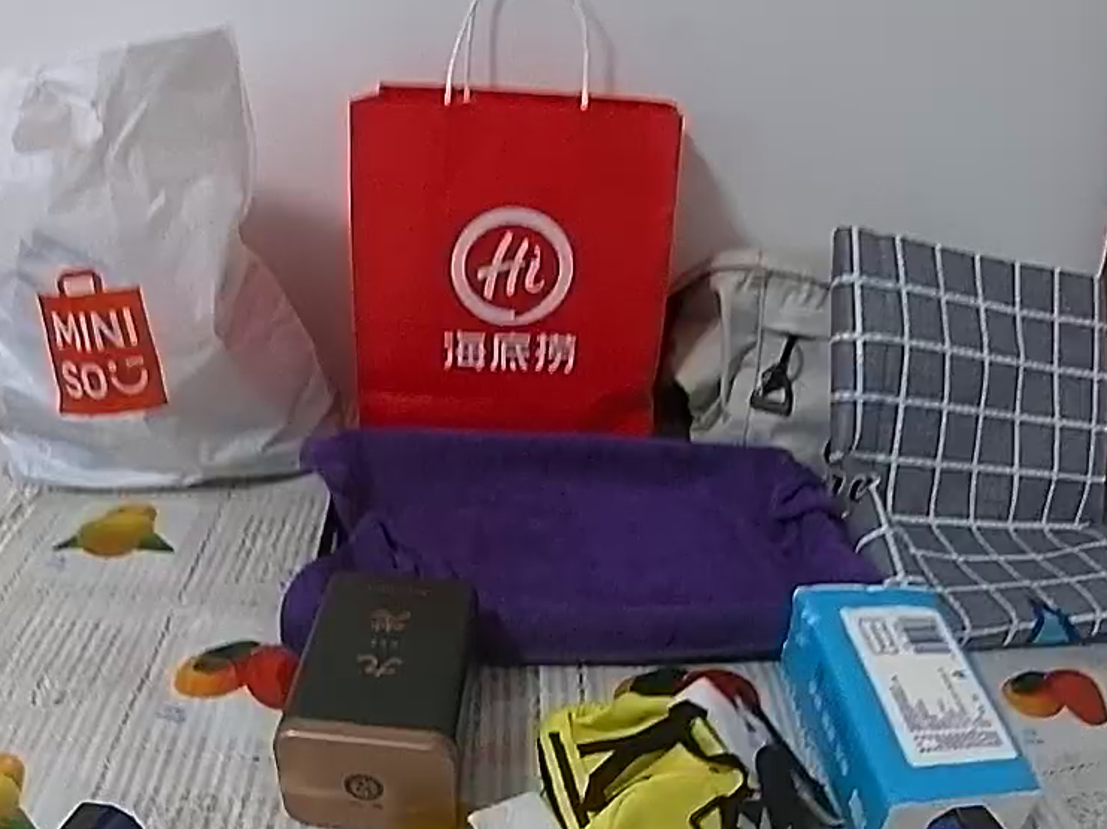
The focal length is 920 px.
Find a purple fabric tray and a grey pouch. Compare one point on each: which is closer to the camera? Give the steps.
Purple fabric tray: pixel (579, 537), depth ≈ 61.9 cm
Grey pouch: pixel (754, 364), depth ≈ 68.4 cm
Comparison: 61.9 < 68.4
Closer: purple fabric tray
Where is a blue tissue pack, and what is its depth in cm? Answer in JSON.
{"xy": [901, 731], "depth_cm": 40.6}
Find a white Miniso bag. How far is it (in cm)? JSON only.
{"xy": [118, 290], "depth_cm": 51.7}
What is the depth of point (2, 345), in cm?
56.5
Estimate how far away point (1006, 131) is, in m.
0.69
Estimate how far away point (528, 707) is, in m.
0.49
